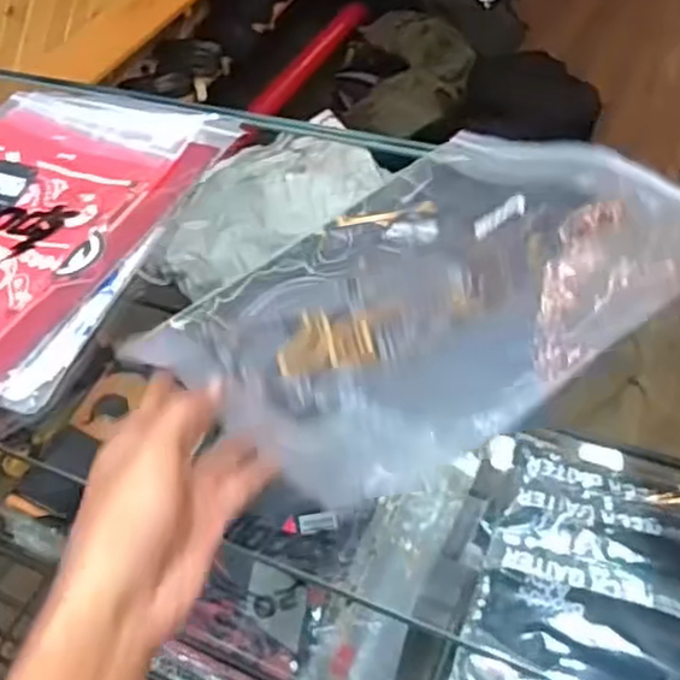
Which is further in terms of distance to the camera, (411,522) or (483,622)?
(411,522)

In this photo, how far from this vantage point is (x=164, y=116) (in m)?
0.738

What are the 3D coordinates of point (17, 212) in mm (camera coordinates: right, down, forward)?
(-272, -108, 669)

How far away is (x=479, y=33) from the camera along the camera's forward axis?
8.844 feet

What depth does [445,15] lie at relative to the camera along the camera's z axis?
8.688 ft

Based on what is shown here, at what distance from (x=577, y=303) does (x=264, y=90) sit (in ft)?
7.656

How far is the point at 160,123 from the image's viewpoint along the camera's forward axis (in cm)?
72.9

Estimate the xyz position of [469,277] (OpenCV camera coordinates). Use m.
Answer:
(0.083, -0.042, 0.533)

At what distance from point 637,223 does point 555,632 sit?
0.353 m

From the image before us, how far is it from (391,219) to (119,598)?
1.226 ft

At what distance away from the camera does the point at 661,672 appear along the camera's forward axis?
67.5 centimetres

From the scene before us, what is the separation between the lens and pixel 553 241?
53.8 cm

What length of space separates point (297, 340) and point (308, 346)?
11 millimetres

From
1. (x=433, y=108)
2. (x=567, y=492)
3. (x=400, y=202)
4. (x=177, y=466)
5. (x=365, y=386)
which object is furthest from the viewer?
(x=433, y=108)

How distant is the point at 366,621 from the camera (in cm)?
86.9

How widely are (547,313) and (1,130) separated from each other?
1.770ft

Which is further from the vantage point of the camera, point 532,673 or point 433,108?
point 433,108

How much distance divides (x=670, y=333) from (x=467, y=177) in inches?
55.44

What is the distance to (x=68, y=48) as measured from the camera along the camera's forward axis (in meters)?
2.108

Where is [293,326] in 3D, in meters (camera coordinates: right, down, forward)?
(-0.031, -0.010, 0.533)

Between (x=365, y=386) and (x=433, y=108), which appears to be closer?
(x=365, y=386)

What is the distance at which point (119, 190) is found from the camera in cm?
67.5

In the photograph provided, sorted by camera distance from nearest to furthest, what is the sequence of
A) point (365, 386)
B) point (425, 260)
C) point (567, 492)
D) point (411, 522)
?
point (365, 386) < point (425, 260) < point (567, 492) < point (411, 522)
